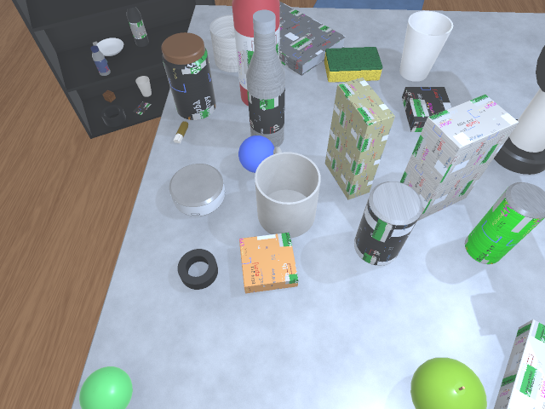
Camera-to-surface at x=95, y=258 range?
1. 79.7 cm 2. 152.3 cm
2
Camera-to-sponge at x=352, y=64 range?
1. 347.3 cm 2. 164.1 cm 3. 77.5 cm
3
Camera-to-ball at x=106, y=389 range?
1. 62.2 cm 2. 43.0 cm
2
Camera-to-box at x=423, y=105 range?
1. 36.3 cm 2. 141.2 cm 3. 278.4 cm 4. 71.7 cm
4
